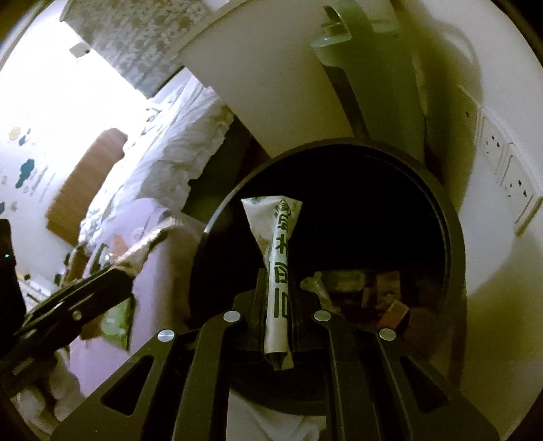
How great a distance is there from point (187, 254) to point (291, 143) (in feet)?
1.883

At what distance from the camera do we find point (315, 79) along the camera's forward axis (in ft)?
1.455

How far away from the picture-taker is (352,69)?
256 millimetres

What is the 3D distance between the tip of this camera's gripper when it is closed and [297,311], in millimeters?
47

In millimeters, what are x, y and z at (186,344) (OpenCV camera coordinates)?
(-34, 47, 68)

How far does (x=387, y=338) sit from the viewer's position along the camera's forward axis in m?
0.065

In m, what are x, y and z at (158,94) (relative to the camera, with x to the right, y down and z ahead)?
(-1.231, -1.424, 1.687)

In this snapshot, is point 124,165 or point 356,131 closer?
point 356,131

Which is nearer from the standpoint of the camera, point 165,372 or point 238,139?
point 165,372

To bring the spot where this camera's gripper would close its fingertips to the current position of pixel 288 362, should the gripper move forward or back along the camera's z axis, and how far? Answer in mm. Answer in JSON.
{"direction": "back", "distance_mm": 58}

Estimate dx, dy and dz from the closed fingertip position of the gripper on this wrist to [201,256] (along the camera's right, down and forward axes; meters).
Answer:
(-0.088, 0.000, 0.112)

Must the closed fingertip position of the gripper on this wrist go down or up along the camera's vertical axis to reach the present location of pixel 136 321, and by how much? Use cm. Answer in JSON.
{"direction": "down", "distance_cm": 5.6}

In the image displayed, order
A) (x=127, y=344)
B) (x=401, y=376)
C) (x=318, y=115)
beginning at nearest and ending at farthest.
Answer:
(x=401, y=376)
(x=127, y=344)
(x=318, y=115)

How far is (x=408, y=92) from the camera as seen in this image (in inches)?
10.61

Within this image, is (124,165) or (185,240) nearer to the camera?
(185,240)

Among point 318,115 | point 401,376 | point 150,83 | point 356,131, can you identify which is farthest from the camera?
point 150,83

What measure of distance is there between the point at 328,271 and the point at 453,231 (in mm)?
308

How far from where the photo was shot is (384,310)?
31.2cm

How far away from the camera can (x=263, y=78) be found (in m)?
0.470

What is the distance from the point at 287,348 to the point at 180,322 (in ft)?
0.439

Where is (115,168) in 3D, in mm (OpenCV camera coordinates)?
(-1865, -686, 1895)

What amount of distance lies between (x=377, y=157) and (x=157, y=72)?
90.52 inches

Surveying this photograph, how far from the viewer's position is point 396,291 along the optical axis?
12.72 inches

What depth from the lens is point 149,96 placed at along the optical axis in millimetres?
1707

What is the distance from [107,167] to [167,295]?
9.333 feet

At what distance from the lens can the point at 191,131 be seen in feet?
2.552

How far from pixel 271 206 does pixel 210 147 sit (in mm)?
801
